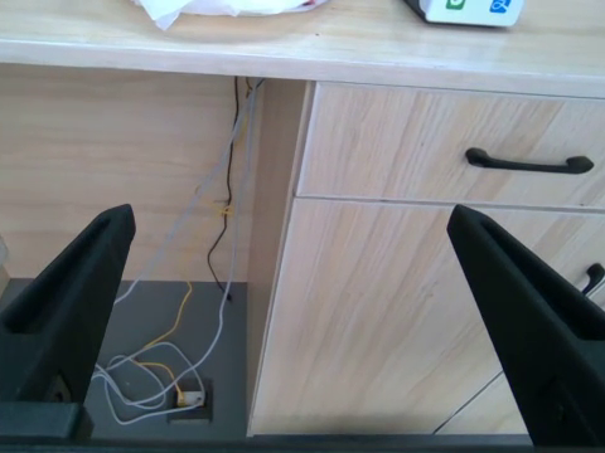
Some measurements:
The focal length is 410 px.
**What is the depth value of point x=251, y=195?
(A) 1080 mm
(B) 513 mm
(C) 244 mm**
(A) 1080 mm

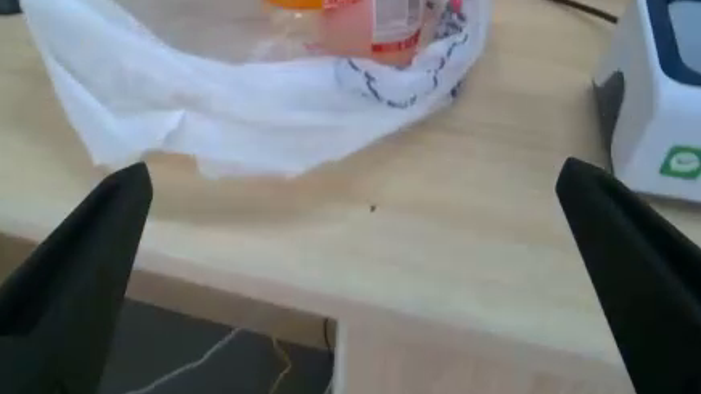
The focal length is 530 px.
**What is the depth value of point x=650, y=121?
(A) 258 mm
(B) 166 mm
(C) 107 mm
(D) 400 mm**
(A) 258 mm

